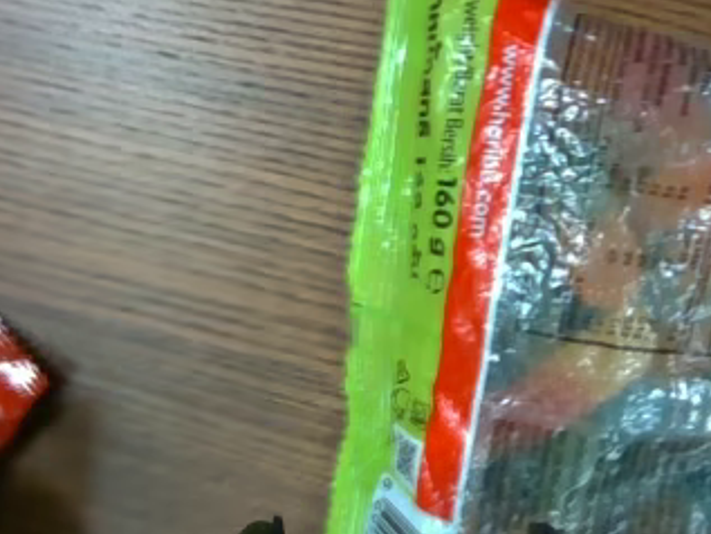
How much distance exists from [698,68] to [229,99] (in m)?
0.09

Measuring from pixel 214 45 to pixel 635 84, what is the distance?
3.37 inches

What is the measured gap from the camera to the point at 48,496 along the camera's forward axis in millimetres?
177

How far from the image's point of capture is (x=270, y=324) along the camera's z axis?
0.524 feet

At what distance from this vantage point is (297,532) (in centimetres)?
16.3

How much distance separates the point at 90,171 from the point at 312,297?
0.06 m

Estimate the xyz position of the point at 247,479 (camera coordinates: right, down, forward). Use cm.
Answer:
(-2.4, 4.8, 16.5)

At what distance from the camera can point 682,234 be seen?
0.13 metres

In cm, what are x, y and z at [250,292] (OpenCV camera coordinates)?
(-2.2, 0.6, 16.0)

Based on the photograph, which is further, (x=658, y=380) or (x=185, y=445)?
(x=185, y=445)

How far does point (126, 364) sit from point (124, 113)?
56 millimetres

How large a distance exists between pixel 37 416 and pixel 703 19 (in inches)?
6.60

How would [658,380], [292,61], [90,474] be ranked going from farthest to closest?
[90,474] → [292,61] → [658,380]

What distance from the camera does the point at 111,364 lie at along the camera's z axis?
169mm

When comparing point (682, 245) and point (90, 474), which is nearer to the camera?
point (682, 245)

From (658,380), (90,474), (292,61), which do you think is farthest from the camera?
(90,474)

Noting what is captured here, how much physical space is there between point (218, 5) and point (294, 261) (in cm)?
5.5

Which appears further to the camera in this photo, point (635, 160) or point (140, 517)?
point (140, 517)

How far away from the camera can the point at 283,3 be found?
0.15 metres

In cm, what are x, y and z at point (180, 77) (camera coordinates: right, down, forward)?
(-3.7, -4.0, 15.8)

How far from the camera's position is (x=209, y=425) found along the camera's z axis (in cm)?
16.5

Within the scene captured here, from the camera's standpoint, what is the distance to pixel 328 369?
6.21 inches

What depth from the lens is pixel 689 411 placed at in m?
0.13
